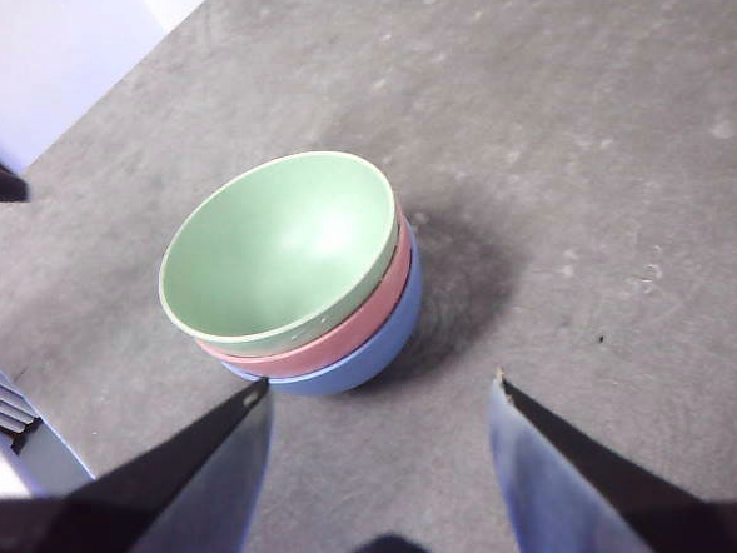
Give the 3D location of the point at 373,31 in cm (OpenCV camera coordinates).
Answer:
(0.6, -27.5, 63.9)

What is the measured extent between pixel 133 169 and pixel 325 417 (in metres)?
0.428

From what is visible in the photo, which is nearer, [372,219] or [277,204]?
[372,219]

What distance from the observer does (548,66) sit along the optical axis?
496 millimetres

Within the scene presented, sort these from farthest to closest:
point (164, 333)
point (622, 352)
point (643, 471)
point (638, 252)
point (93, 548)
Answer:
1. point (164, 333)
2. point (638, 252)
3. point (622, 352)
4. point (643, 471)
5. point (93, 548)

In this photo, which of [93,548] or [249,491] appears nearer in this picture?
[93,548]

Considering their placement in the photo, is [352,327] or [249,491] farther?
[352,327]

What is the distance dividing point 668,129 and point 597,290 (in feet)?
0.479

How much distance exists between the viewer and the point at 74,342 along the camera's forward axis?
519mm

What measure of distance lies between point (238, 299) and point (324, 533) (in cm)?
15.9

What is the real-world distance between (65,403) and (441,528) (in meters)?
0.337

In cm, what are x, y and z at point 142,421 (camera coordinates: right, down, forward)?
(-17.3, 11.1, 43.6)

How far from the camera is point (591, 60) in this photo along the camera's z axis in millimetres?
479

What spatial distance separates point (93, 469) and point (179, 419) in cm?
7.5

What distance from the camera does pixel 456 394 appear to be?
352mm

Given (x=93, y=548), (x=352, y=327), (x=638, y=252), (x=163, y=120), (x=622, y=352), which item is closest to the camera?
(x=93, y=548)

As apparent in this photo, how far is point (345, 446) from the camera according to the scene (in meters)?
0.362

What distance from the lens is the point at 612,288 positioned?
1.156 feet

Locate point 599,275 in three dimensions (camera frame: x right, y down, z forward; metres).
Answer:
(0.149, 0.000, 0.361)

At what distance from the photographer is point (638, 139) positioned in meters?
0.412

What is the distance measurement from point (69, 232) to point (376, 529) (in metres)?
0.490

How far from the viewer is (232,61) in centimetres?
72.1

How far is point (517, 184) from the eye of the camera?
43.2 cm
